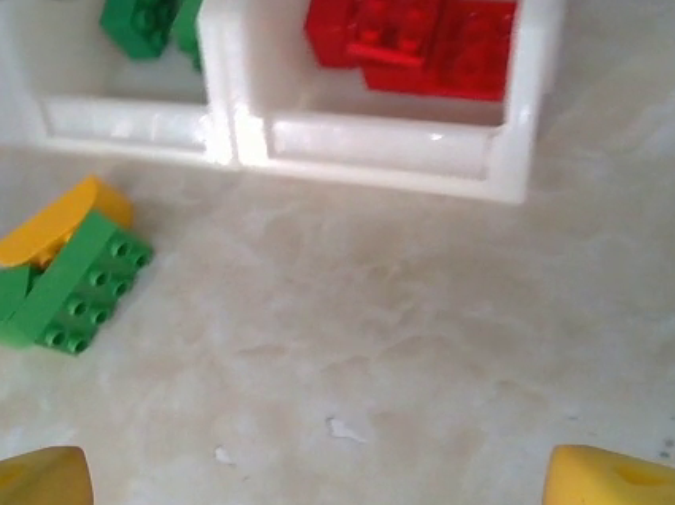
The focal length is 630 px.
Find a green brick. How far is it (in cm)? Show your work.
Position in the image: (94, 270)
Edges: (41, 344), (122, 229)
Span in pixels = √((122 − 41)² + (344 − 229)²) = 141 px
Physical span ≈ 6.2 cm
Distance = focal length × physical span ÷ span in pixels = 630 × 6.2 ÷ 141 = 27.7 cm
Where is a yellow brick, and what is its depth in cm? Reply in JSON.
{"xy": [37, 242], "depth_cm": 29.1}
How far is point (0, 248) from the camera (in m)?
0.297
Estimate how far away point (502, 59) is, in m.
0.261
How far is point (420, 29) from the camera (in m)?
0.256
